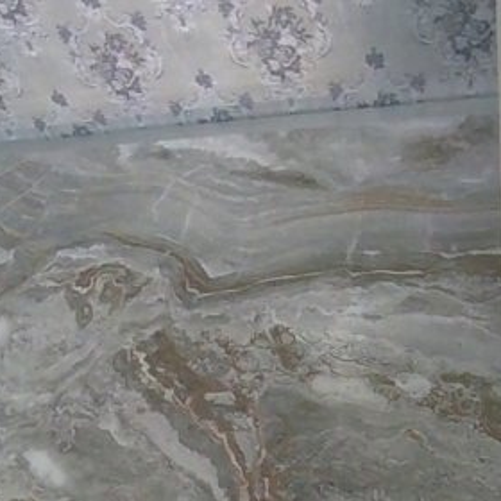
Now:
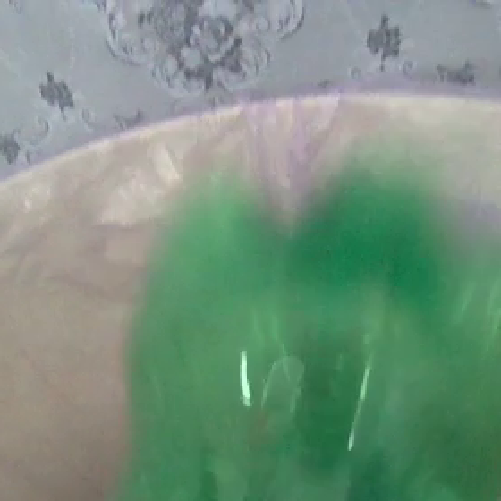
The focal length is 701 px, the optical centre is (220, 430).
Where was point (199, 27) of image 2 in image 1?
out of view
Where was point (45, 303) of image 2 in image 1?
out of view
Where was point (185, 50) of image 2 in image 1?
out of view
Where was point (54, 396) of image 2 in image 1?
out of view
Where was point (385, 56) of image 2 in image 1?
out of view
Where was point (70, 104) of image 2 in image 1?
out of view
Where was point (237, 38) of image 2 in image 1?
out of view
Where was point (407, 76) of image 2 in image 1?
out of view
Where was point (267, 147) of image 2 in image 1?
out of view
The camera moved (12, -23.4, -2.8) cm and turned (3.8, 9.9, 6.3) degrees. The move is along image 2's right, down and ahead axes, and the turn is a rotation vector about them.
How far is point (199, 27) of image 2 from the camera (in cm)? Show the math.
Same point in image 1: out of view, so can't triangulate
Depth by eye ≈ 22.9 cm
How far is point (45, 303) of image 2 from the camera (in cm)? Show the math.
Same point in image 1: out of view, so can't triangulate
Depth by eye ≈ 20.9 cm
